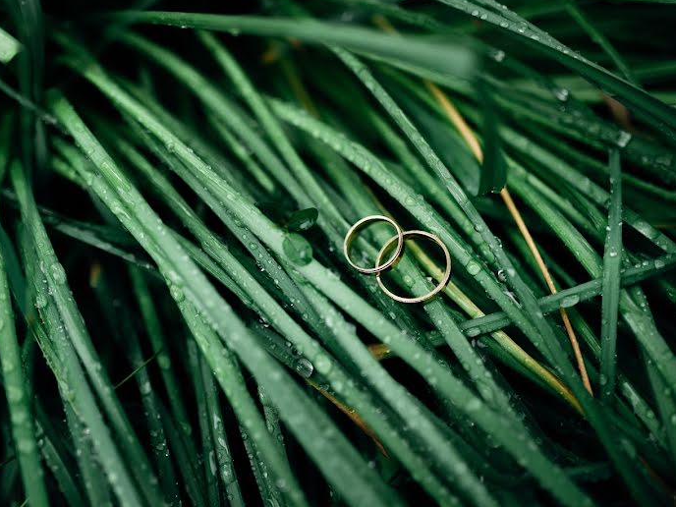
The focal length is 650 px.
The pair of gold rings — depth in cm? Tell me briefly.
20.0 centimeters.
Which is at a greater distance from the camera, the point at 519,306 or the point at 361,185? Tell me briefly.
The farther one is the point at 361,185.
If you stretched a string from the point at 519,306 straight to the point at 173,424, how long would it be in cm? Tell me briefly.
Around 11.3 centimeters.
